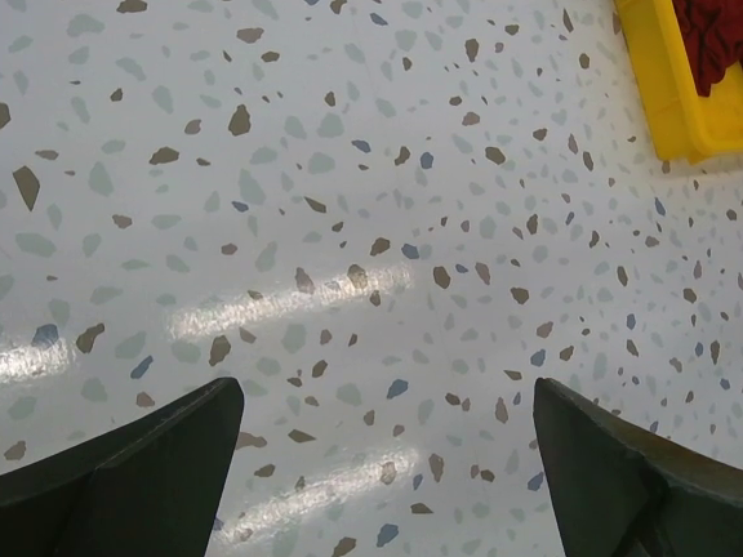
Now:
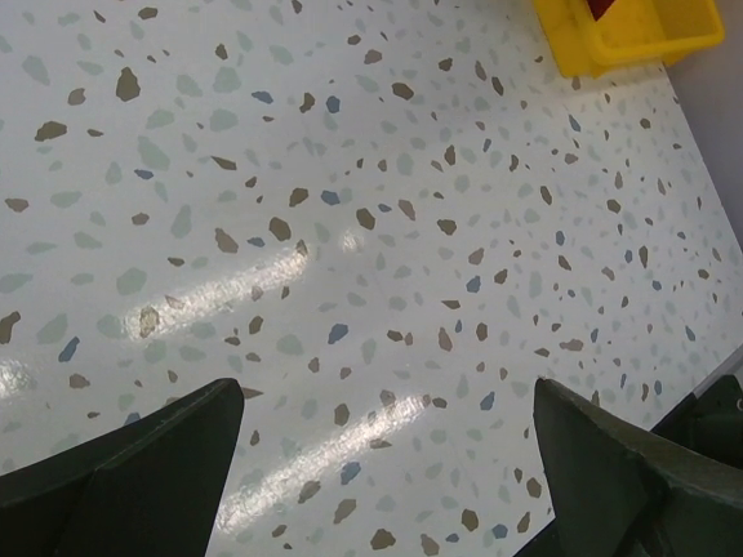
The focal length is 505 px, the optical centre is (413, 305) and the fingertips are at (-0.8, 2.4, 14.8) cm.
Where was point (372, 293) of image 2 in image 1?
[436, 352]
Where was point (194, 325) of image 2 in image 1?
[260, 360]
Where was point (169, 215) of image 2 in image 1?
[256, 249]
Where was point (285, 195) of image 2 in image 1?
[368, 243]
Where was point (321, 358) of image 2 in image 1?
[377, 412]
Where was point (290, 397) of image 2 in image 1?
[341, 447]
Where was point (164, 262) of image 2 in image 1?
[244, 294]
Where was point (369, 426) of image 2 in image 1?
[414, 489]
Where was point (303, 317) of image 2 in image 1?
[366, 368]
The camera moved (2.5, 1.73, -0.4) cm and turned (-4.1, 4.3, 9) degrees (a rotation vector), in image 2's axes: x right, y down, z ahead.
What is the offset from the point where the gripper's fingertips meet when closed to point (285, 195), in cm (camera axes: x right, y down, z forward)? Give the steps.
Same point in image 1: (368, 243)
Lens distortion: small
Corrected for the turn = (368, 243) rotated by (4.1, -4.3, -9) degrees = (317, 216)
Shift in x = 317 − 285 = 32 px
Pixels from centre = 317 − 413 = -96 px
Depth = (focal length × move right − pixels from centre × move ahead) / shift = (505 × 2.5 − (-96) × (-0.4)) / 32 = (1262.5 − 38.4) / 32 = 1224.1 / 32 = 38.3 cm
Right of the camera = (x − centre x) × depth / focal length = (285 − 413) × 38.3 / 505 = -9.7 cm
Down from the camera = (y − centre y) × depth / focal length = (195 − 305) × 38.3 / 505 = -8.3 cm
From the fingertips = (right, down, depth) − fingertips = (-9.7, -8.3, 38.3) − (-0.8, 2.4, 14.8) = (-8.9, -10.7, 23.5) cm
Between the fingers? no
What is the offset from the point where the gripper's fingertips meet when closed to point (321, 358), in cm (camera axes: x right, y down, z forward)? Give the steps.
Same point in image 1: (377, 412)
Lens distortion: small
Corrected for the turn = (377, 412) rotated by (4.1, -4.3, -9) degrees = (354, 383)
Shift in x = 354 − 321 = 33 px
Pixels from centre = 354 − 413 = -59 px
Depth = (focal length × move right − pixels from centre × move ahead) / shift = (505 × 2.5 − (-59) × (-0.4)) / 33 = (1262.5 − 23.6) / 33 = 1238.9 / 33 = 37.5 cm
Right of the camera = (x − centre x) × depth / focal length = (321 − 413) × 37.5 / 505 = -6.8 cm
Down from the camera = (y − centre y) × depth / focal length = (358 − 305) × 37.5 / 505 = 3.9 cm
From the fingertips = (right, down, depth) − fingertips = (-6.8, 3.9, 37.5) − (-0.8, 2.4, 14.8) = (-6.0, 1.5, 22.7) cm
Between the fingers? no
